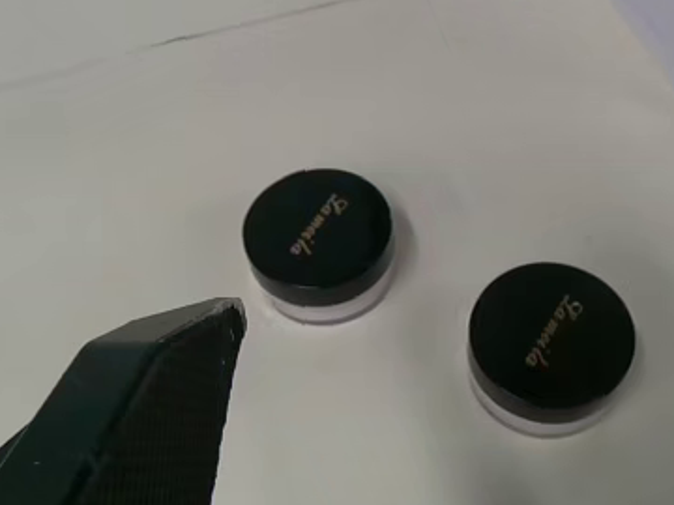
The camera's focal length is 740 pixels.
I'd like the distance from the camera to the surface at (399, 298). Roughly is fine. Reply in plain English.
I'd say 28 cm.

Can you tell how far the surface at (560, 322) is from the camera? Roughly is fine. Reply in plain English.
Depth: 24 cm.

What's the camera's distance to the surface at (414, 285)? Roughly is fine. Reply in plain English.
I'd say 28 cm.

